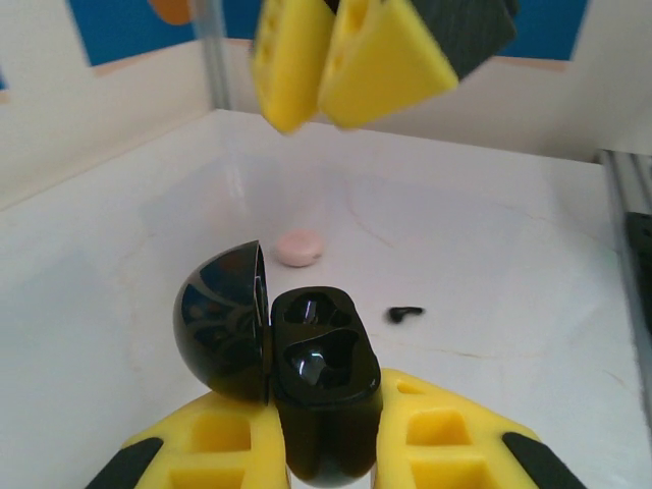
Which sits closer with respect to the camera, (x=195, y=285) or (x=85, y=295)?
(x=195, y=285)

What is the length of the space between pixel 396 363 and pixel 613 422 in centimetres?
14.9

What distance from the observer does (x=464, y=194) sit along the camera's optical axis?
0.520 m

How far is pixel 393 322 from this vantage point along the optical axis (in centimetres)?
34.4

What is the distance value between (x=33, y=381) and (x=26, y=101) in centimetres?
42.4

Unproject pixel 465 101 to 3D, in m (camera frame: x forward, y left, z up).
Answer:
(0.672, -0.233, 0.238)

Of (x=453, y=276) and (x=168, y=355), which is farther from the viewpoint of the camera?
(x=453, y=276)

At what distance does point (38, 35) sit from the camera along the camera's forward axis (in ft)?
1.757

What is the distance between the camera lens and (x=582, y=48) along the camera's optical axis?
0.569 m

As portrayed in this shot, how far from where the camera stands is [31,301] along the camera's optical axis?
1.234 ft

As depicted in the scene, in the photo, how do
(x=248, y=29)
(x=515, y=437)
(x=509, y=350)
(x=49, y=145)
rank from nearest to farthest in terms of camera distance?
(x=515, y=437)
(x=509, y=350)
(x=49, y=145)
(x=248, y=29)

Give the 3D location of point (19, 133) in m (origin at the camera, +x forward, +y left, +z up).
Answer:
(0.542, 0.420, 0.148)

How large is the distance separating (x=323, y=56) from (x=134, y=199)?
444mm

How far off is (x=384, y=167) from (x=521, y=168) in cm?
19.7

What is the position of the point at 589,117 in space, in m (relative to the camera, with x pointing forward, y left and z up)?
(0.611, -0.404, 0.192)

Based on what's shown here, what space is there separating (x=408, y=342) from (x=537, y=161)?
16.42 inches

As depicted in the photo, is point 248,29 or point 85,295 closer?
point 85,295

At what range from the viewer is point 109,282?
395 mm

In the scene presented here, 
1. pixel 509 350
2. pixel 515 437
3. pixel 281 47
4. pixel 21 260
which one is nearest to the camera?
pixel 515 437

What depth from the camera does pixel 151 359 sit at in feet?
1.047

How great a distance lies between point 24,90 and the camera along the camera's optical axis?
537 millimetres

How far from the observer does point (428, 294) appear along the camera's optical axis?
0.372 m

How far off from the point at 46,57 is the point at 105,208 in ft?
0.788
